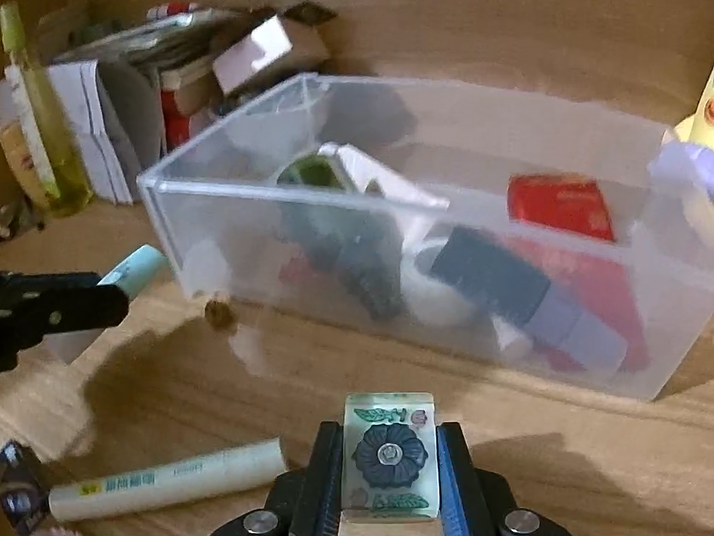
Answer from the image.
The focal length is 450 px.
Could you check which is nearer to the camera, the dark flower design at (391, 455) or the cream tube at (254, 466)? The dark flower design is nearer the lens.
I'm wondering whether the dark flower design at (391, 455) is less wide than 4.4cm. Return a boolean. true
